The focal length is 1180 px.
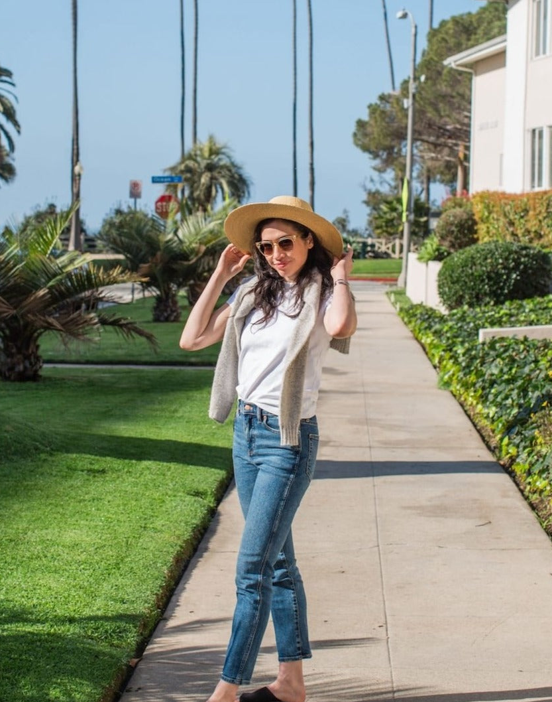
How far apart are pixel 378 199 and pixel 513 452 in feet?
181

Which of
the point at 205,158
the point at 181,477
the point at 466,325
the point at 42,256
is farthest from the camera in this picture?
the point at 205,158

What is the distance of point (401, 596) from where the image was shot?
593cm

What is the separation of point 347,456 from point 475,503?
1.78 meters

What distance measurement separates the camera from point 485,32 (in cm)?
5509

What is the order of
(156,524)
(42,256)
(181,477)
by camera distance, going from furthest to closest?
1. (42,256)
2. (181,477)
3. (156,524)

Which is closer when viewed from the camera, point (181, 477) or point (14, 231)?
point (181, 477)

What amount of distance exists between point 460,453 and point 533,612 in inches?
156

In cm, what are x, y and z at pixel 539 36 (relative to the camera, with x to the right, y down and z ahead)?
(590, -701, 2627)

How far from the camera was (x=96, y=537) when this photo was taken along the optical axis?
6.68 metres

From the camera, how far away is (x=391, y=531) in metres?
7.22

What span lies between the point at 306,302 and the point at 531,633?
2.09 m

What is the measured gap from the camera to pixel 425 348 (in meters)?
17.4

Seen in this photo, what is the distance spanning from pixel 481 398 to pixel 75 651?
6378mm

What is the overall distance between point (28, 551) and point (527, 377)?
4.77 metres

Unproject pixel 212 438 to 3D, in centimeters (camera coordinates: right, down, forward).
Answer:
(-54, 74, 1013)

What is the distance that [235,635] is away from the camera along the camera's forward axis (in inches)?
169

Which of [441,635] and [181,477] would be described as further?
[181,477]

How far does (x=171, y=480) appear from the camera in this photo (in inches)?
327

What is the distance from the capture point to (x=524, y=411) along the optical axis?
899 cm

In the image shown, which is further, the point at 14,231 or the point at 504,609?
the point at 14,231

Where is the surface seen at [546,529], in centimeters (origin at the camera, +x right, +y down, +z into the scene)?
(164, 108, 726)

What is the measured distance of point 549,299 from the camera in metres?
16.7
